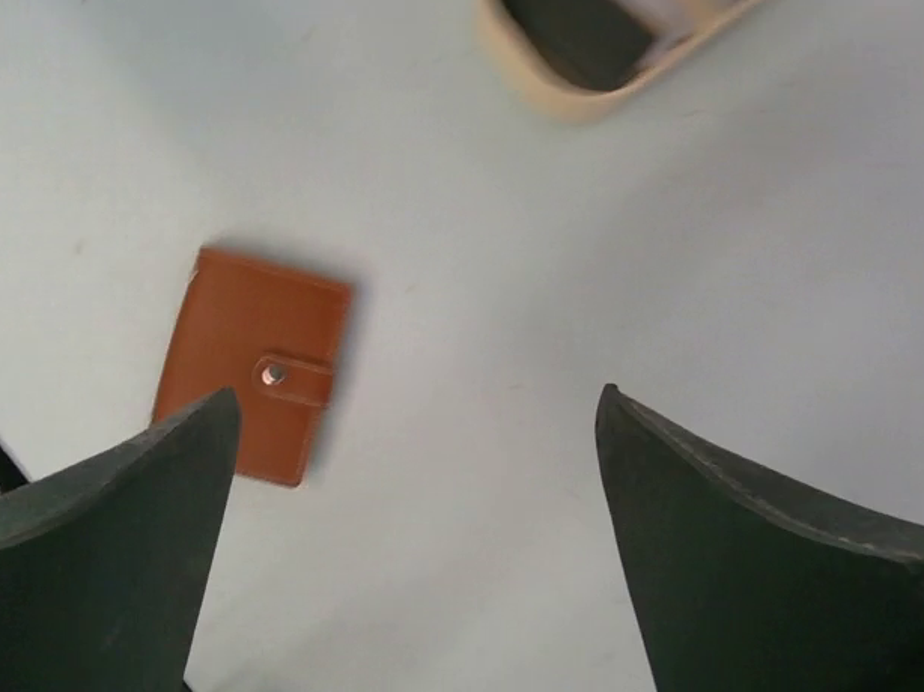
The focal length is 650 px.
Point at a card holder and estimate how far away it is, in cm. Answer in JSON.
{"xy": [259, 330], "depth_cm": 31.7}
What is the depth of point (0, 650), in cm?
6.5
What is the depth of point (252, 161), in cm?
33.6
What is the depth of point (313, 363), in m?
0.32
